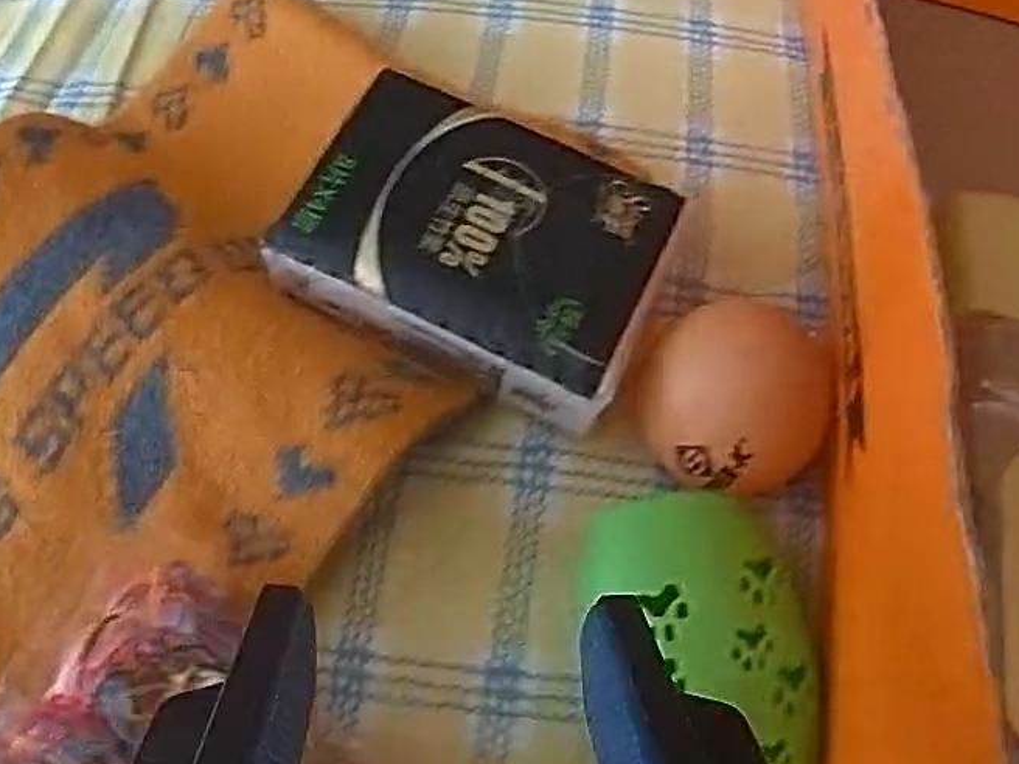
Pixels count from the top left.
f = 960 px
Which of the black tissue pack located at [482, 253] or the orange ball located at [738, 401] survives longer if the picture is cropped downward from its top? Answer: the orange ball
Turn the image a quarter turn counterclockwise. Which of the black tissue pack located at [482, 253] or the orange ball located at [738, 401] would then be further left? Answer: the black tissue pack
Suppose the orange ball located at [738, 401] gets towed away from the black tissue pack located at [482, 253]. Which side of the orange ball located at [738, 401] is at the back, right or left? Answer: left
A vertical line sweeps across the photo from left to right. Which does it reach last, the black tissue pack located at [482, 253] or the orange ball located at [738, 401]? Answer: the orange ball
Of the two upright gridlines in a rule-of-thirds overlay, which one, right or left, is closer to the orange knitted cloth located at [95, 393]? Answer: left
